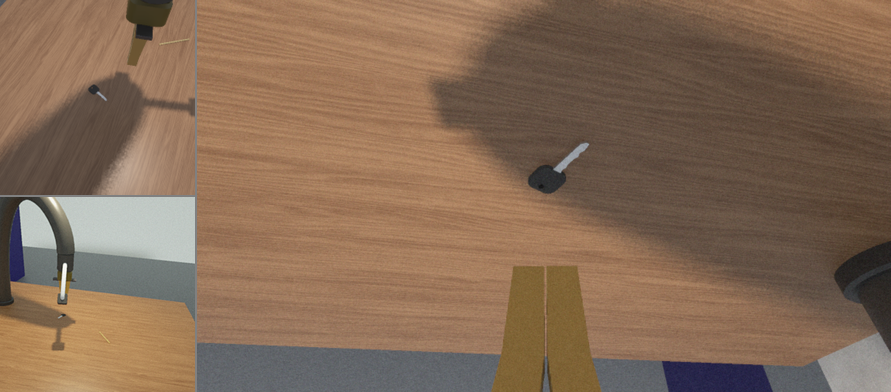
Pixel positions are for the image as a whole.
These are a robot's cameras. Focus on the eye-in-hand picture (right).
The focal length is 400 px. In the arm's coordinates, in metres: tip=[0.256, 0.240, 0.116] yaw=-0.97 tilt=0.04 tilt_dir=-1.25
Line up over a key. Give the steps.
Key: at (553, 173)
Spot straight below the gripper: (535, 92)
Offset right in the image ≈ 0.009 m
Offset up in the image ≈ -0.057 m
Image right, in the arm's axes = (cos(yaw), sin(yaw)) = (cos(-0.97), sin(-0.97)) = (0.565, -0.825)
Image up, in the arm's axes = (-sin(yaw), cos(yaw)) = (0.825, 0.565)
Move = offset right × image right + offset up × image up = 0.009 × (0.565, -0.825) + (-0.057) × (0.825, 0.565) = (-0.042, -0.040) m
Goal = tip + move = (0.256, 0.240) + (-0.042, -0.040) = (0.214, 0.200) m
Length of the move = √((-0.042)² + (-0.040)²) = 0.058 m
Already lined up (within 0.02 m)? 0.058 ≥ 0.02, so no
